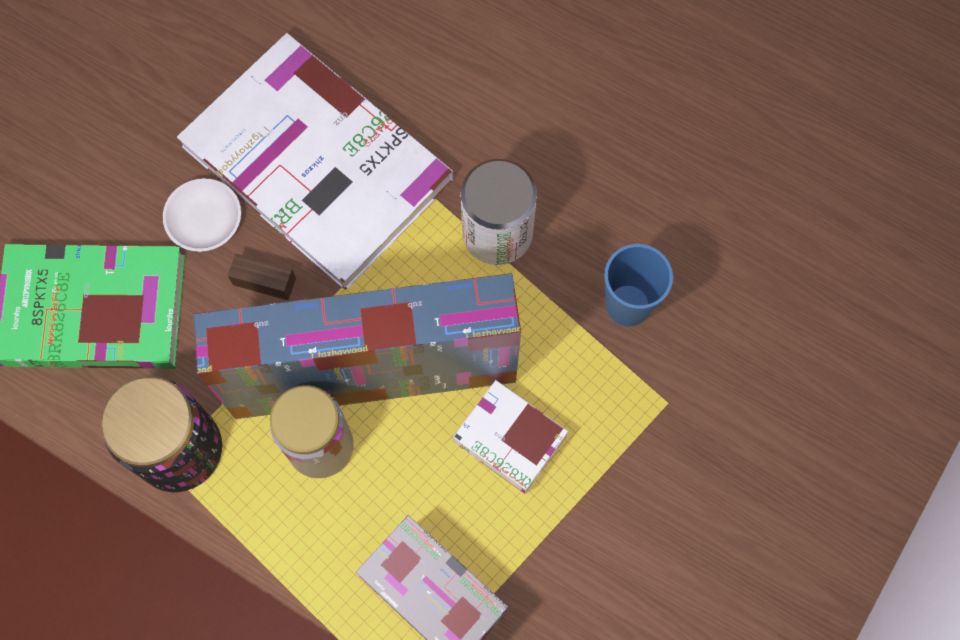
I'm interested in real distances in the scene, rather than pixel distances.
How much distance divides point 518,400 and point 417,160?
0.914ft

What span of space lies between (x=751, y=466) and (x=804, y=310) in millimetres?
175

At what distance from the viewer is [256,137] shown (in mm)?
1351

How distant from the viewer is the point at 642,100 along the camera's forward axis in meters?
1.393

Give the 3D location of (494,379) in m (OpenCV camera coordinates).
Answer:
(0.014, 0.059, 1.273)

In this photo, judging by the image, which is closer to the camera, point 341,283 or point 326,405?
point 326,405

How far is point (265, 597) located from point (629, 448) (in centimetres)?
89.9

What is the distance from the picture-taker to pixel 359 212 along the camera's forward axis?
132.6 cm

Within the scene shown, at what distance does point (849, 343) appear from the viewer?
131.2 centimetres

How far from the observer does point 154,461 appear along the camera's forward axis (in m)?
1.140

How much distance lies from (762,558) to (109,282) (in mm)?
708

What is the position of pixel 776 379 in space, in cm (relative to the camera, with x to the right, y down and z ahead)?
(30.1, 6.0, 130.1)

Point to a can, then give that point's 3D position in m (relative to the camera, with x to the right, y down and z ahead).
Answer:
[498, 211], at (0.018, -0.104, 1.234)

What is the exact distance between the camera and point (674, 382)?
1.300 meters

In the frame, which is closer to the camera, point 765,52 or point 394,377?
point 394,377

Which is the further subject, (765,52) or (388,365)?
(765,52)

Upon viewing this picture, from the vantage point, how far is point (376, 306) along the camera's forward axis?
44.54 inches

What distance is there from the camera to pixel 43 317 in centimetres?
129.4
